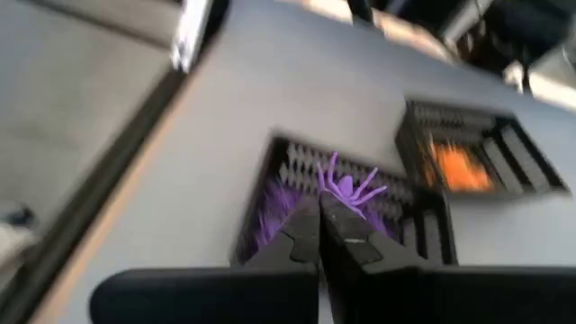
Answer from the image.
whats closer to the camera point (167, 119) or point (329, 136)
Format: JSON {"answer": "point (167, 119)"}
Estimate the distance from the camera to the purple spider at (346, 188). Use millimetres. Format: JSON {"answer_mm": 239}
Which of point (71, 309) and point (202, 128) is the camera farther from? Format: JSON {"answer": "point (202, 128)"}
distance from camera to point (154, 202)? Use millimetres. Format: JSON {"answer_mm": 228}
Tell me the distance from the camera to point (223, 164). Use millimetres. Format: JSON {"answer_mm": 264}
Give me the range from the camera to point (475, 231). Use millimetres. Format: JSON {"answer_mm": 298}
